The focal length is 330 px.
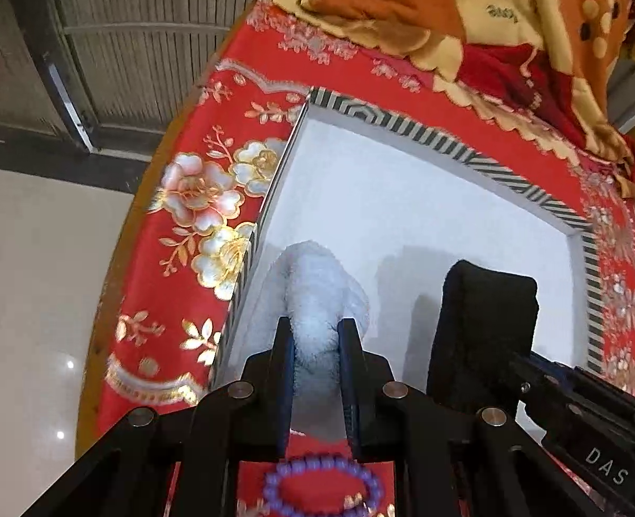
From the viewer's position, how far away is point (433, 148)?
0.254 m

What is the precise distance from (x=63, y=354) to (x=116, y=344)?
3.348ft

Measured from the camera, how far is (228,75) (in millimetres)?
246

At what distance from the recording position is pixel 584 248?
270 mm

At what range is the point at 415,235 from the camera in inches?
9.64

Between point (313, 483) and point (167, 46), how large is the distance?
35.36 inches

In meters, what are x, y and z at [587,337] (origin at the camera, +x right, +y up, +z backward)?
(0.273, -0.081, -0.238)

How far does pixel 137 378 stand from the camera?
0.534ft

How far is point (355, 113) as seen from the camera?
242 mm

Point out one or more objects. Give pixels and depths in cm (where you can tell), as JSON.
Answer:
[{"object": "fluffy pale-blue scrunchie", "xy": [314, 292], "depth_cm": 12.4}, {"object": "purple bead bracelet", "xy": [321, 488]}, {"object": "white tray", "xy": [424, 134], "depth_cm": 24.4}]

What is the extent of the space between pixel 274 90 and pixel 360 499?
33.6 cm

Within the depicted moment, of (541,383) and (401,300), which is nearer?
(541,383)

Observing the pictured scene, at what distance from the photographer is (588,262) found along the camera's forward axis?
26.1cm

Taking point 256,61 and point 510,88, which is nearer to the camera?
point 256,61

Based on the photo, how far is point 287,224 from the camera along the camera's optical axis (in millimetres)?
224

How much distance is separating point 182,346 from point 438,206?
0.729ft

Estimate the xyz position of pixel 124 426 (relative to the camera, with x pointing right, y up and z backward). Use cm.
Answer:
(-4.7, -4.1, -6.1)

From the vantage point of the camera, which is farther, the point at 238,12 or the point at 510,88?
the point at 238,12
